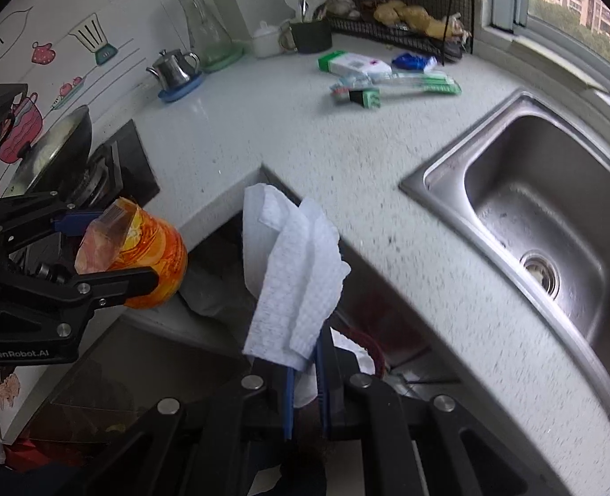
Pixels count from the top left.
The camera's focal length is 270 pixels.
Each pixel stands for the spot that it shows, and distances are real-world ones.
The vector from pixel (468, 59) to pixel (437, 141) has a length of 13.6 inches.
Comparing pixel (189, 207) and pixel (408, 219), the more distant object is pixel (189, 207).
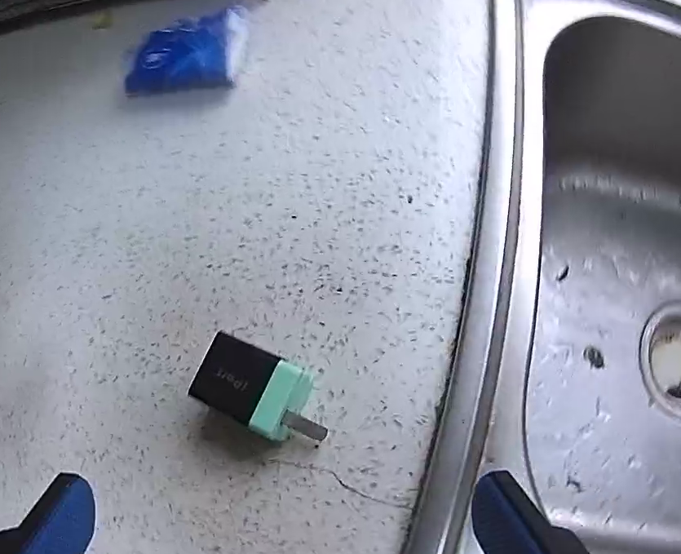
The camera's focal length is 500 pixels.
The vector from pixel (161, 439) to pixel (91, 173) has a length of 6.1 inches.
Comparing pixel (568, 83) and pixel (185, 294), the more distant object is pixel (568, 83).
